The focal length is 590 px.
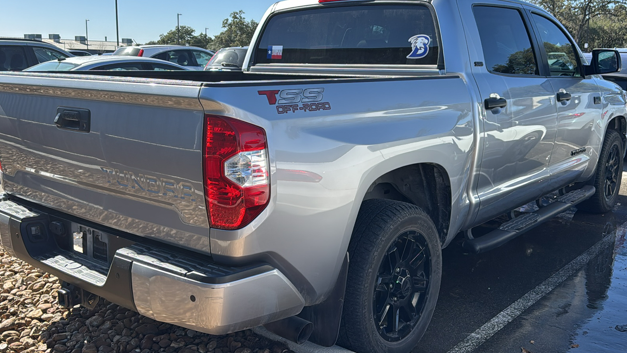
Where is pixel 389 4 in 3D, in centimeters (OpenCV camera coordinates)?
(51, -116, 399)

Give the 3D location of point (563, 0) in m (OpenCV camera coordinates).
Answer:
(27.27, -19.16, 64.78)

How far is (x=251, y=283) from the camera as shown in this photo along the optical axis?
2307mm

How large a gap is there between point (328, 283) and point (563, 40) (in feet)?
11.6

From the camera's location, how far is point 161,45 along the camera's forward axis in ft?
43.2

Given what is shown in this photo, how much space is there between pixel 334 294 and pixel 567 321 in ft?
5.79

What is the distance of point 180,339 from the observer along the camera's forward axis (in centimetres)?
325

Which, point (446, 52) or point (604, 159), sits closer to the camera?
point (446, 52)

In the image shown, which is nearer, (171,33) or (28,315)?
(28,315)

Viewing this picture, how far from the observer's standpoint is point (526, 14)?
453 cm

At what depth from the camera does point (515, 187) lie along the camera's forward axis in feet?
13.5

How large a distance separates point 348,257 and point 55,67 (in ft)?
23.9

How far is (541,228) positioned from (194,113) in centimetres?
441

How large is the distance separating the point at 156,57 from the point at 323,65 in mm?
9785

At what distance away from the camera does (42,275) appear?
4.15 meters

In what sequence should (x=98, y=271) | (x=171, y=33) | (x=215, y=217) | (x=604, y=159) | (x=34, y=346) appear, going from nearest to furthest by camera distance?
(x=215, y=217), (x=98, y=271), (x=34, y=346), (x=604, y=159), (x=171, y=33)

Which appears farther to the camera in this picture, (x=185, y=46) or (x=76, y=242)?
(x=185, y=46)

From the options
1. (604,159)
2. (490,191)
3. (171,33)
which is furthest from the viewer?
(171,33)

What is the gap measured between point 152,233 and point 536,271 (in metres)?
3.15

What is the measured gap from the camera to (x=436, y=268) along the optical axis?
331cm

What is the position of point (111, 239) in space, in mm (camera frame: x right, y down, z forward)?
(-925, 286, 2709)

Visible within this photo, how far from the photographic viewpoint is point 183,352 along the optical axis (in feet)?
10.1

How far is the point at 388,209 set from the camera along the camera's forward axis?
2958 millimetres
